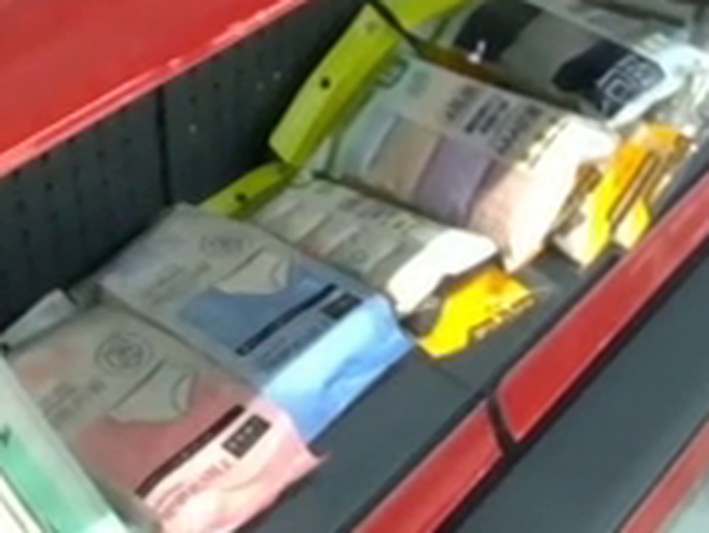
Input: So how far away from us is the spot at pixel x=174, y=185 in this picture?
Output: approx. 0.857m
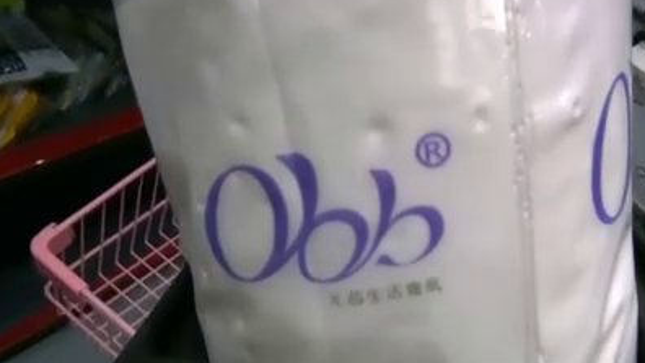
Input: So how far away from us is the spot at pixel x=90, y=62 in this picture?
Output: approx. 0.962m
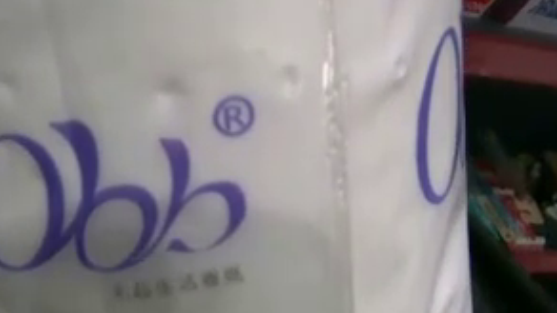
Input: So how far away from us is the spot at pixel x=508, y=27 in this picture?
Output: approx. 0.647m
